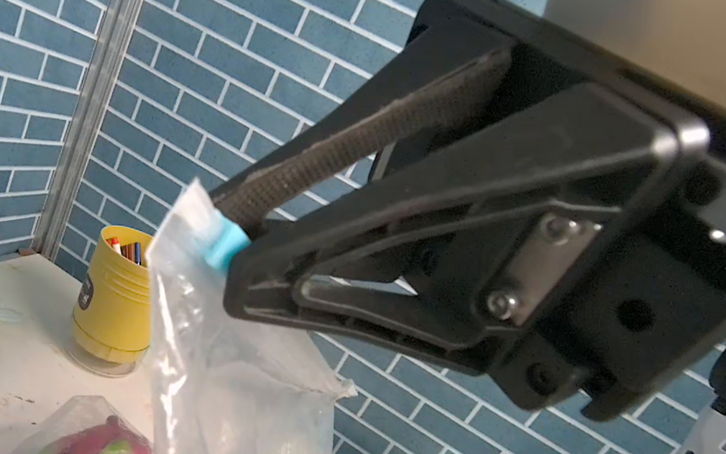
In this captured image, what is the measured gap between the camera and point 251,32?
68.5cm

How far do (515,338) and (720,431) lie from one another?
0.380 meters

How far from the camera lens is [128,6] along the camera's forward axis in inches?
26.46

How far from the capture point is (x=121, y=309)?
1.669 feet

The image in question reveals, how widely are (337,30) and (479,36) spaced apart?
23.13 inches

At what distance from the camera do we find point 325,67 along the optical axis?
685 mm

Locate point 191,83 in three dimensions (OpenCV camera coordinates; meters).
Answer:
(-0.256, -0.199, 0.698)

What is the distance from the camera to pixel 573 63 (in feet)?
0.390

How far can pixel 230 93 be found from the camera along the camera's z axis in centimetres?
69.7

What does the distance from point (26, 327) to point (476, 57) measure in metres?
0.612

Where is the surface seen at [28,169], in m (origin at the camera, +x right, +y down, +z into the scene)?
(-0.498, -0.086, 0.630)

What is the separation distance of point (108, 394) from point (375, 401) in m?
0.391

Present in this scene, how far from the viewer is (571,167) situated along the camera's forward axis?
99 mm

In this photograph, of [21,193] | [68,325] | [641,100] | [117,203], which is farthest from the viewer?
[117,203]

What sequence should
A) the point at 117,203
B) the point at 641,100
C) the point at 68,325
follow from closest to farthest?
1. the point at 641,100
2. the point at 68,325
3. the point at 117,203

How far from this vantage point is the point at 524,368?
13.5 centimetres

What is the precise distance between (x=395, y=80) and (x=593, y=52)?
0.136 ft

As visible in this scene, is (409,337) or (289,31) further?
(289,31)

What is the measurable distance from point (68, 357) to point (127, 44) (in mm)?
447

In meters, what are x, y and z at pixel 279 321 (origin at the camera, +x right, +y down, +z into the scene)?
(-0.019, 0.021, 0.110)

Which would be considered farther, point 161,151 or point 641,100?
point 161,151

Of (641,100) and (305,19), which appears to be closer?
(641,100)

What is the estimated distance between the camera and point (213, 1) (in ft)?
2.241
